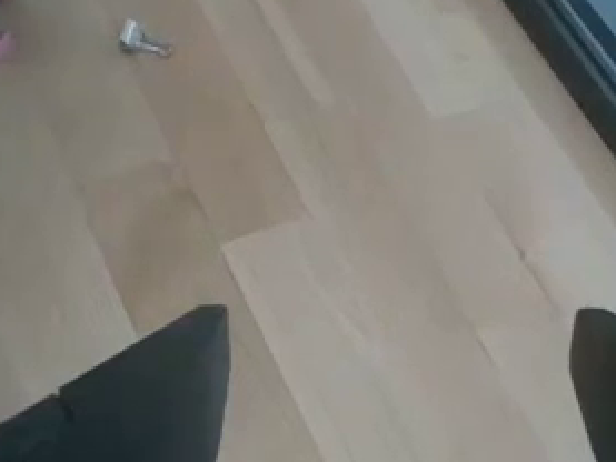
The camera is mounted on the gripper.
Q: What's the range from the camera to pixel (541, 354)? Measure in m.
A: About 0.333 metres
Q: Which object has the greater depth, pixel (50, 21) or pixel (25, 452)?
A: Pixel (50, 21)
Q: So how far away from us is pixel (539, 5) in this picture? Measure in m.
A: About 0.431 metres
Q: Tell me the distance between the camera and pixel (38, 89). Measure in m.
A: About 0.333 metres
Q: Which one is less deep in the scene, pixel (299, 58) or pixel (52, 340)?
A: Pixel (52, 340)
